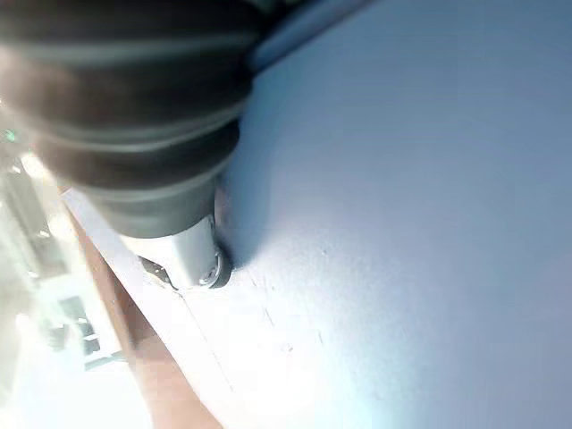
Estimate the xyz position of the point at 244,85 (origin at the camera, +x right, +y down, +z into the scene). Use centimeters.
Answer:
(-0.7, -3.5, 6.9)

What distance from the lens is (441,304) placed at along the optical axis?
0.209 ft

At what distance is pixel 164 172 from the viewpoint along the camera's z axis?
0.071 metres

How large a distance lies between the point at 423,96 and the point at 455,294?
0.041 metres

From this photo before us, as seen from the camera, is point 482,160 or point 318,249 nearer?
point 482,160

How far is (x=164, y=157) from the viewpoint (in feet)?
0.228

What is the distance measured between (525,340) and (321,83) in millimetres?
65

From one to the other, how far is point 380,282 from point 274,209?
34 mm

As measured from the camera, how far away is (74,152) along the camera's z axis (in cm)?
6.6

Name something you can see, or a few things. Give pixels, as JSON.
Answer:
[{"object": "blue cover", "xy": [402, 178]}]

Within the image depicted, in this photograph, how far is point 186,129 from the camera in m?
0.064

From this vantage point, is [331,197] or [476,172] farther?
[331,197]

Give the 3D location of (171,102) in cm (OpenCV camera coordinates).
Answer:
(-2.2, -2.7, 6.0)

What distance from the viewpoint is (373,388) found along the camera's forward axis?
9.2 cm

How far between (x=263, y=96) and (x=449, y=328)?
0.229ft

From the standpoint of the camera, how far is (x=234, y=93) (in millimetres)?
68

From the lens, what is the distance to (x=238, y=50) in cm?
6.3

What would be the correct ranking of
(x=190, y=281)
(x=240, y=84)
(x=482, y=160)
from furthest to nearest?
1. (x=190, y=281)
2. (x=240, y=84)
3. (x=482, y=160)
